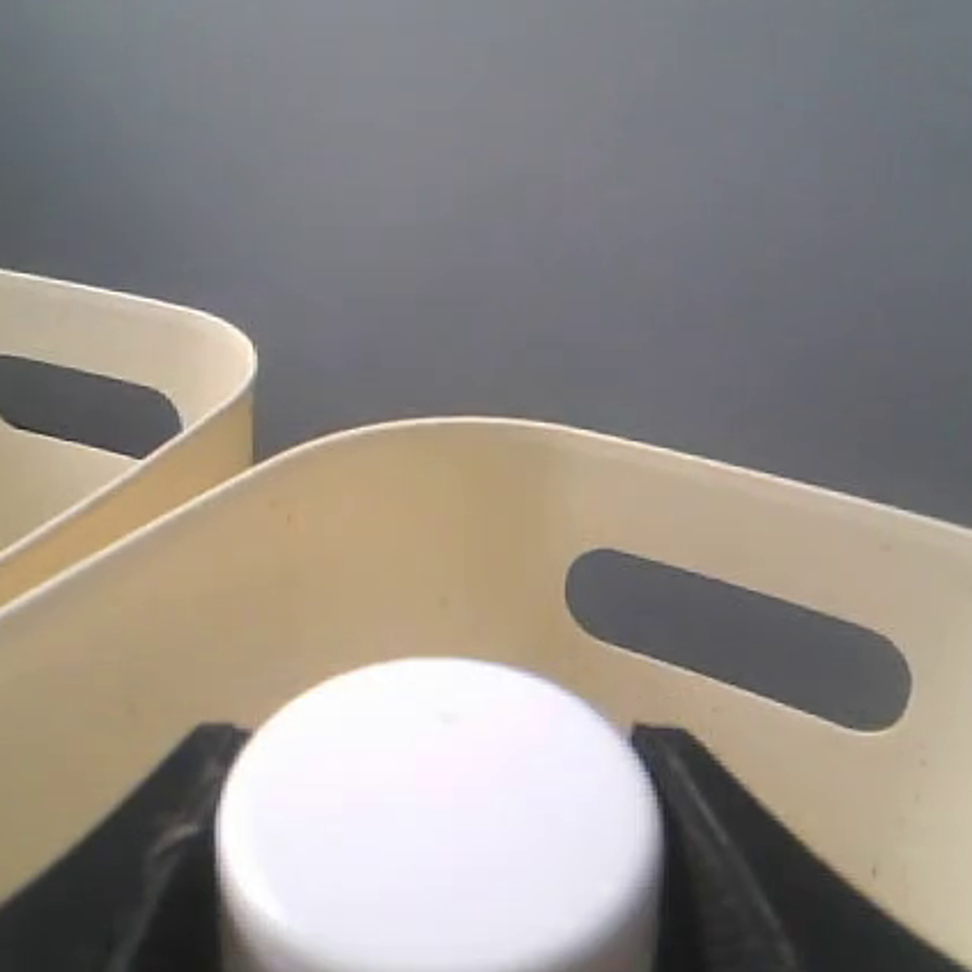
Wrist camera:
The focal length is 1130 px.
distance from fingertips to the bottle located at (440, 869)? My estimate: 1.2 in.
